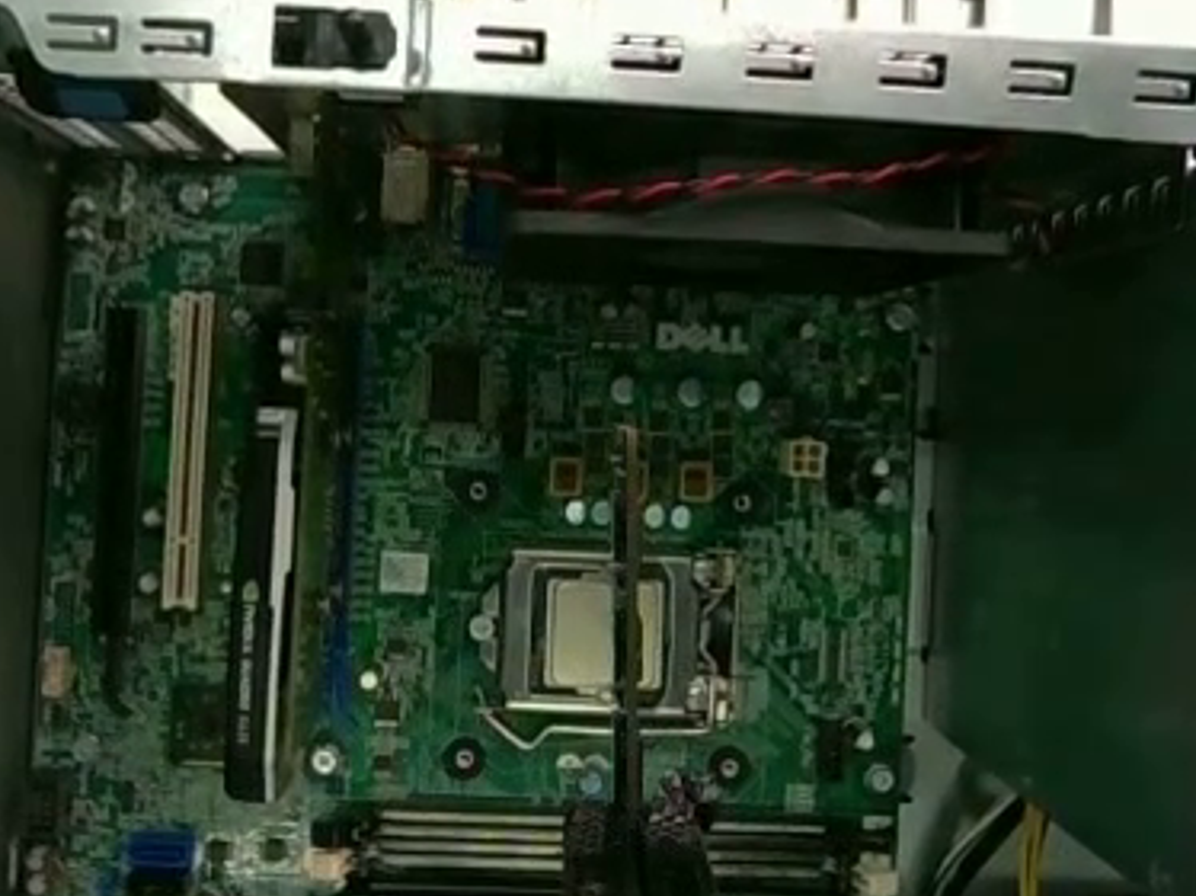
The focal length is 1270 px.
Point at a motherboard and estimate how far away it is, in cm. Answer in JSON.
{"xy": [324, 628], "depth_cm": 31.9}
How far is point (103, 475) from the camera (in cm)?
34.6
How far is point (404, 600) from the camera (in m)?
0.355
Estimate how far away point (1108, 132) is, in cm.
21.1
